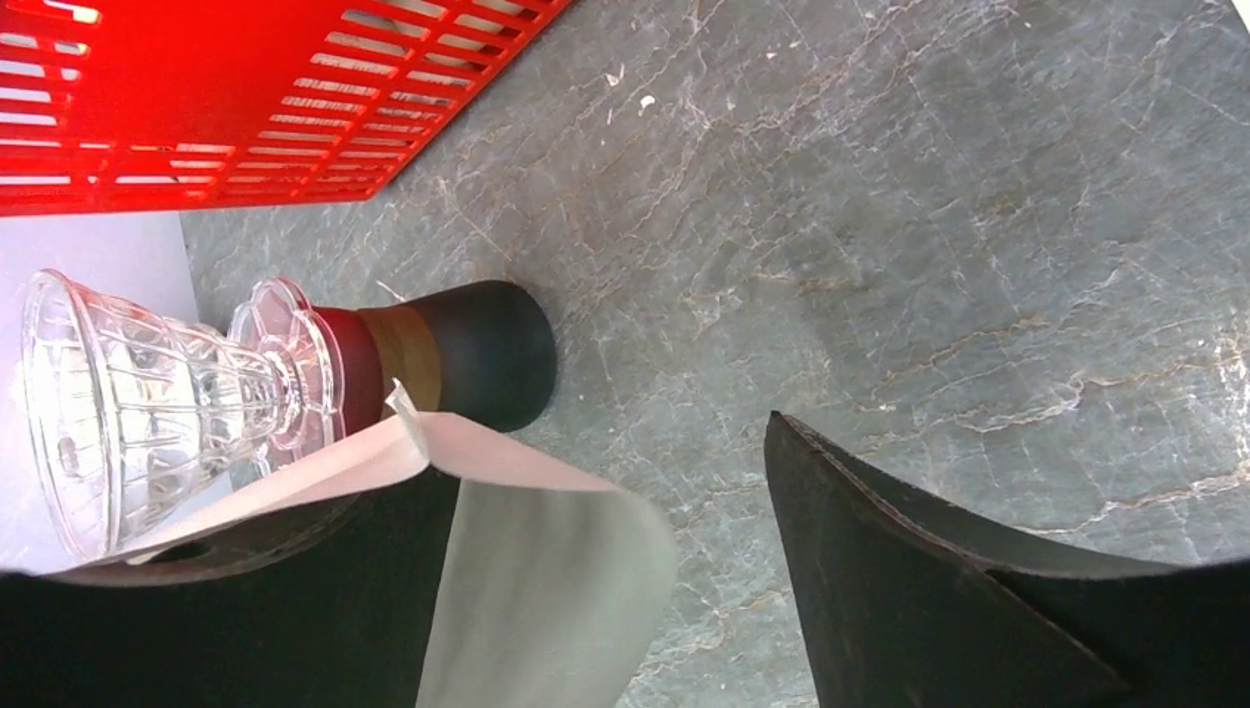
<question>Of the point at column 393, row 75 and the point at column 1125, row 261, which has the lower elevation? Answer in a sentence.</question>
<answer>It's the point at column 1125, row 261.</answer>
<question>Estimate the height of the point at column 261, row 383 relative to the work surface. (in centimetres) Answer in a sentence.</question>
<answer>It's 15.1 cm up.</answer>
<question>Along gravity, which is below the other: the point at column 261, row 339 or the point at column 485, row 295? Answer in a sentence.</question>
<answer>It's the point at column 485, row 295.</answer>
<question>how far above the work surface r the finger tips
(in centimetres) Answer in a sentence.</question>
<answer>The drop is 14.6 cm.</answer>
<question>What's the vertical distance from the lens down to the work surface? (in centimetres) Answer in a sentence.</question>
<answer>The camera is at 26.0 cm.</answer>
